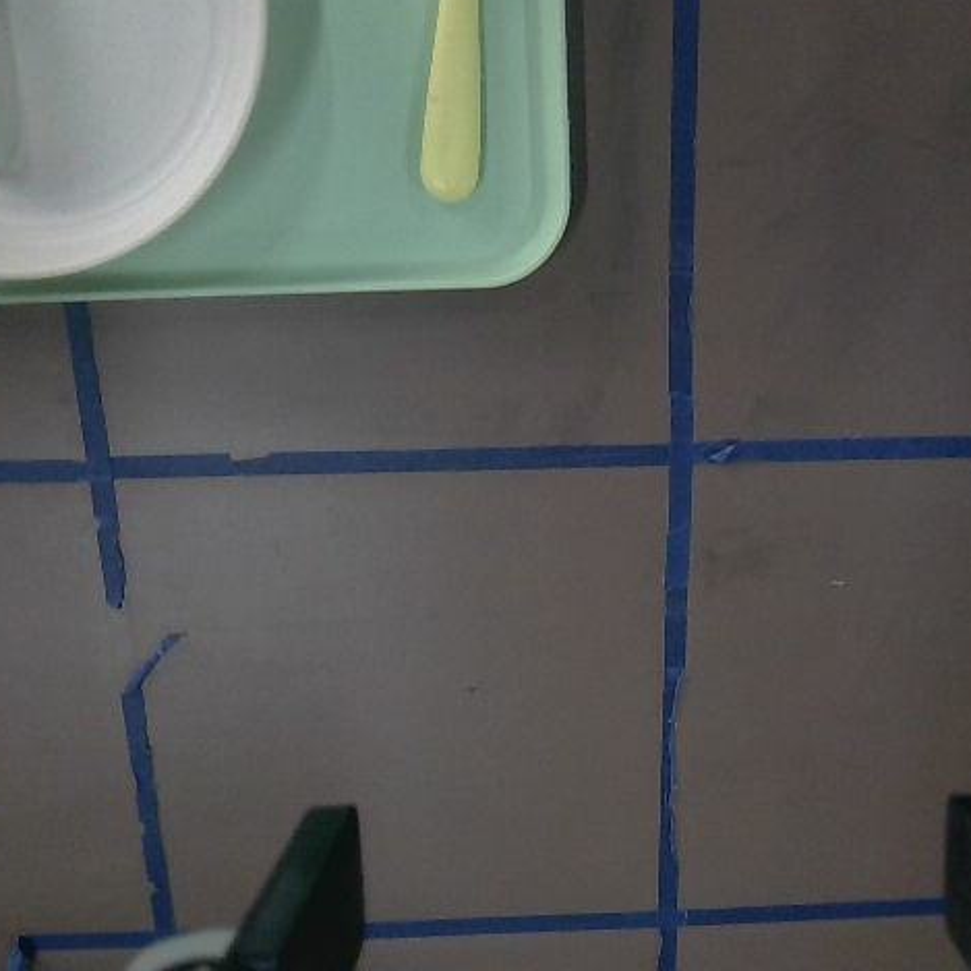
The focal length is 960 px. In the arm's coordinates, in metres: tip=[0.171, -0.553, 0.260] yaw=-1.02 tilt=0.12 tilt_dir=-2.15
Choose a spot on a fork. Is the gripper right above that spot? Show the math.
Fork: at (456, 90)
Where the gripper would land: (578, 489)
Gap right in the image ~ -0.043 m
Gap up in the image ~ 0.159 m
Image right, in the arm's axes = (cos(yaw), sin(yaw)) = (cos(-1.02), sin(-1.02)) = (0.523, -0.852)
Image up, in the arm's axes = (-sin(yaw), cos(yaw)) = (0.852, 0.523)
Move = gap right * image right + gap up * image up = -0.043 * (0.523, -0.852) + 0.159 * (0.852, 0.523) = (0.113, 0.120) m
Target = tip + move = (0.171, -0.553) + (0.113, 0.120) = (0.284, -0.433) m
Distance to move = sqrt(0.113**2 + 0.120**2) = 0.165 m
Lined up (within 0.02 m)? 0.165 >= 0.02, so no
